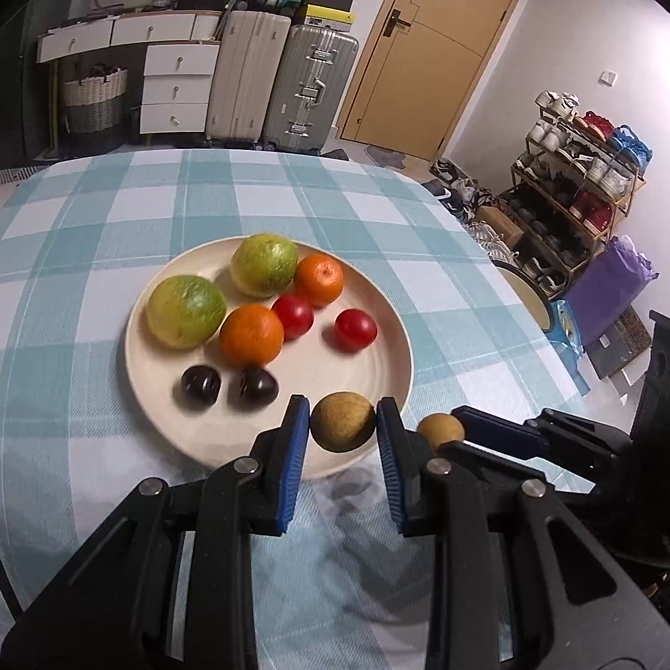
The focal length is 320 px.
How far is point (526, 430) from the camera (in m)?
0.146
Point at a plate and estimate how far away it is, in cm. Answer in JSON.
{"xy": [215, 436], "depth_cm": 16.7}
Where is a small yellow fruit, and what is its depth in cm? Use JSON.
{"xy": [441, 429], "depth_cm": 14.4}
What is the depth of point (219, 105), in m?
1.172
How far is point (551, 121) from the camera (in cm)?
117.1
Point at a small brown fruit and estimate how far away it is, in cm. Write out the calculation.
Location: (344, 422)
Edge pixels: (342, 391), (342, 452)
Apparent size = 452 − 391 = 61 px
Actual size ≈ 2.4 cm
Depth = focal length × actual size / apparent size = 320 × 2.4 / 61 = 12.6 cm
